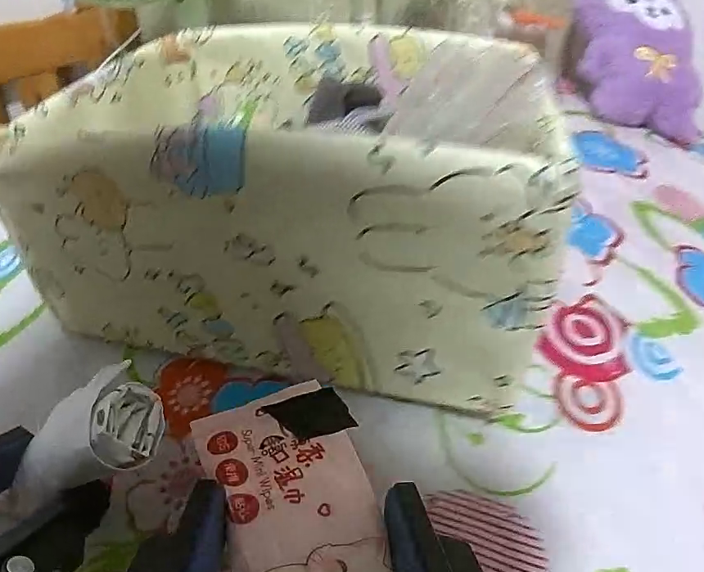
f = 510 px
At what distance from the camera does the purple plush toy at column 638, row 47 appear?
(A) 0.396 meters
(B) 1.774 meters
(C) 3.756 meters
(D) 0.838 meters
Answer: A
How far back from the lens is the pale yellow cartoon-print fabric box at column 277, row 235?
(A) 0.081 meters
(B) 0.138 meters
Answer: B
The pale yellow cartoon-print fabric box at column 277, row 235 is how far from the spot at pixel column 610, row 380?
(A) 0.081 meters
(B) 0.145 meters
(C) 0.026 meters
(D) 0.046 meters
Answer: B
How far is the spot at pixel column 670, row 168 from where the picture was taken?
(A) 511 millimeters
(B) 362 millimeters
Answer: B
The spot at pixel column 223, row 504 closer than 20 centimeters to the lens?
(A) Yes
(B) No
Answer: A
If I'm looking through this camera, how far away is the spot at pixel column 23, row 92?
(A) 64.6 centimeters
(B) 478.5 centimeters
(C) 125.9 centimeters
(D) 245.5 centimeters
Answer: A
